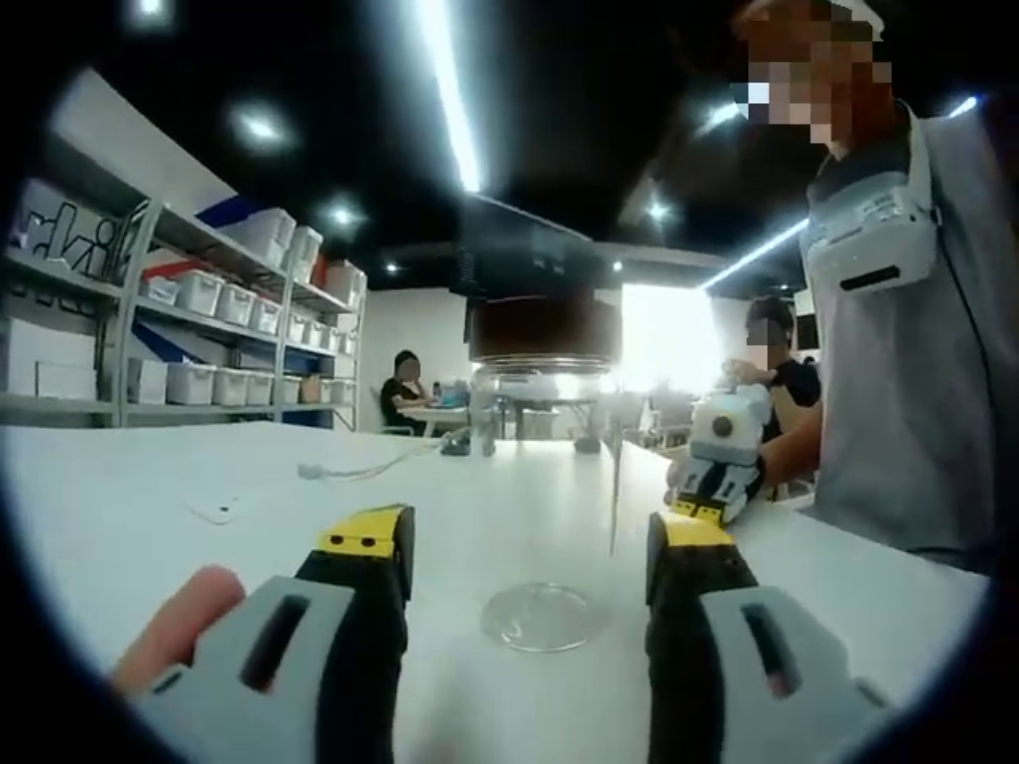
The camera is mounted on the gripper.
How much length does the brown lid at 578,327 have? approximately 0.070 meters
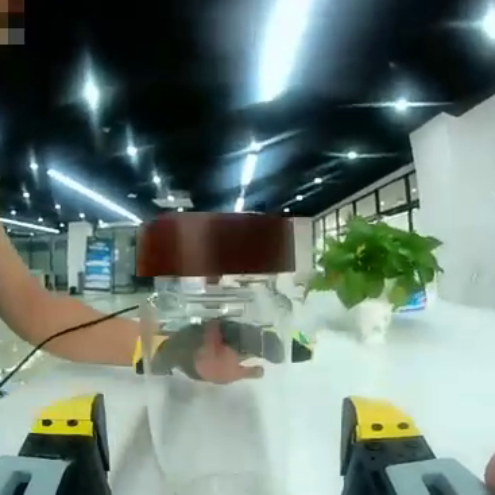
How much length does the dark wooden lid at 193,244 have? approximately 0.066 meters
